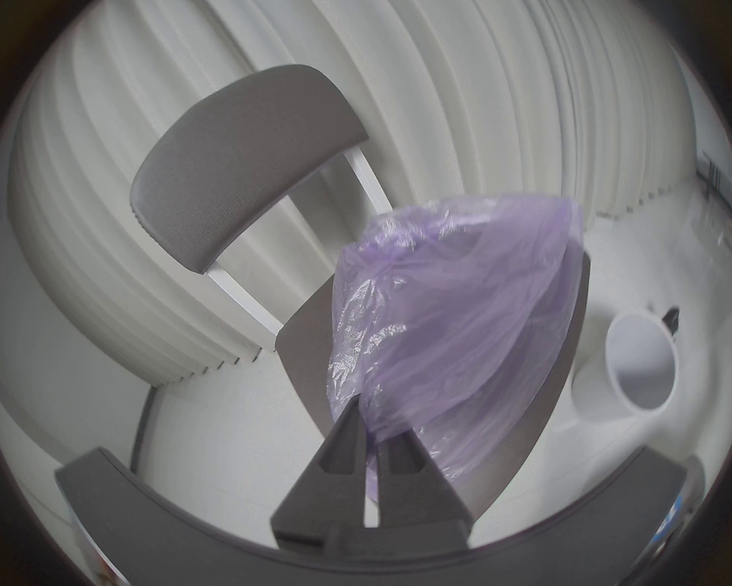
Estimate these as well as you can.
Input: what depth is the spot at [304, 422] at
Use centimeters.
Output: approx. 65.8 centimeters
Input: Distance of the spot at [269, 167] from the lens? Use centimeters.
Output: approx. 24.7 centimeters
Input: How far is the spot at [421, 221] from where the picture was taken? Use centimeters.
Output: approx. 25.2 centimeters
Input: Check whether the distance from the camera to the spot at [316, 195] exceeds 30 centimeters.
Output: yes
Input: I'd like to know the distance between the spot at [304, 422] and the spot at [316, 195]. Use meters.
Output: approx. 0.777 meters
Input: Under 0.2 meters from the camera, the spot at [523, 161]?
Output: no
